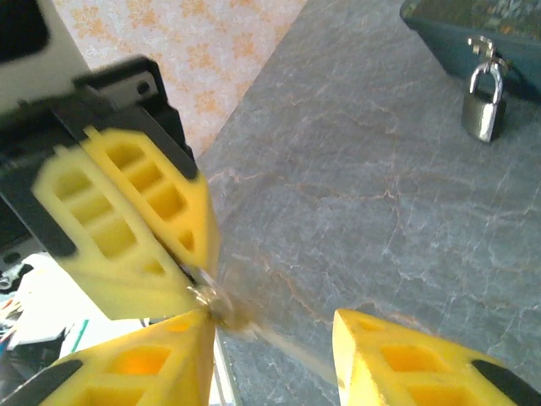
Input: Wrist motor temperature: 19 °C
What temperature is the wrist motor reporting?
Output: The wrist motor is reporting 19 °C.
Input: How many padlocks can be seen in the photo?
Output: There is one padlock.
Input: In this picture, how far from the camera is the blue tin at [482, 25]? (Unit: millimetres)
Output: about 193 mm
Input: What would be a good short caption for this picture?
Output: Yellow robot grippers near a padlocked box
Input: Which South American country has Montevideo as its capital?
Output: Uruguay
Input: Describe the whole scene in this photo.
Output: Yellow gripper fingers, some on a second black gripper at the left, meet above a grey, marble-patterned surface, with something blurry and metallic between them. A dark blue-green box with a silver padlock hanging from its latch sits at the top right. Part of a pale surface with an orange floral pattern shows at the top left.
